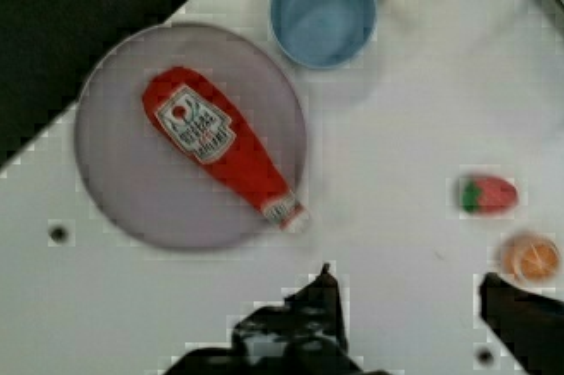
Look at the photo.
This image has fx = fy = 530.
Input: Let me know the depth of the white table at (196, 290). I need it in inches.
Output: 22.8 inches
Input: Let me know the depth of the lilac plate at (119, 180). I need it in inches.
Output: 21.8 inches
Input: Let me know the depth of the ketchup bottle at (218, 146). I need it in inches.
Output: 20.6 inches
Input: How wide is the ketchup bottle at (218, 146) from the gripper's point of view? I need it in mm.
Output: 60 millimeters
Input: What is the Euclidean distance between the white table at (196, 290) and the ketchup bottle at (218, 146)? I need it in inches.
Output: 6.5 inches
